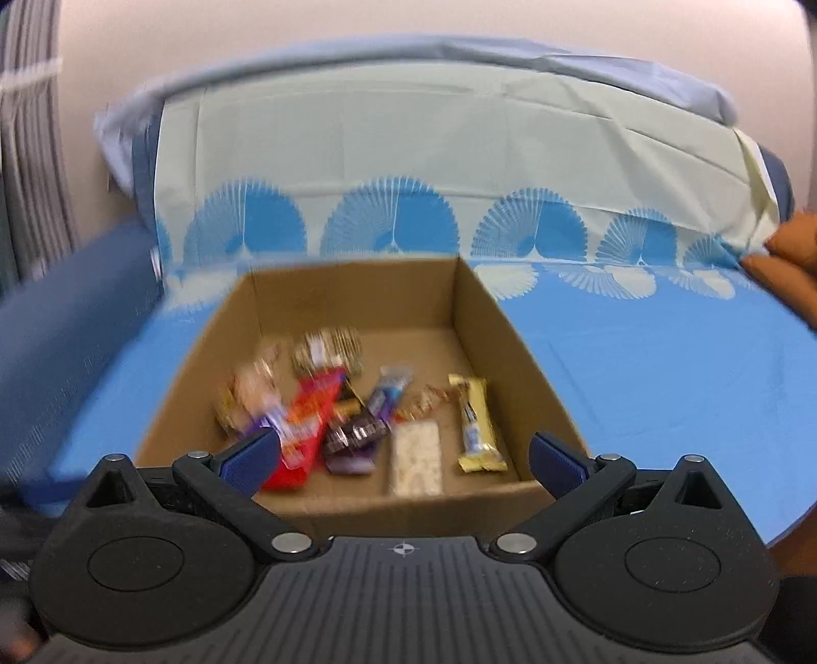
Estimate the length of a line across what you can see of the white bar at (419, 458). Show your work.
Real size ≈ 4.0 cm
Opposite edges: (390, 460), (441, 458)
Size in the image = √((441 − 390)² + (460 − 458)²) = 51 px
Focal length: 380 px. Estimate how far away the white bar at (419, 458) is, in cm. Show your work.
Distance = focal length × real size ÷ size in the image = 380 × 4.0 ÷ 51 = 29.8 cm
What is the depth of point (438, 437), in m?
0.305
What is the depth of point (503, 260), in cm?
76.3
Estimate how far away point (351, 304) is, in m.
0.483
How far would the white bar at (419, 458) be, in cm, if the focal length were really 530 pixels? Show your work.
Distance = focal length × real size ÷ size in the image = 530 × 4.0 ÷ 51 = 41.6 cm
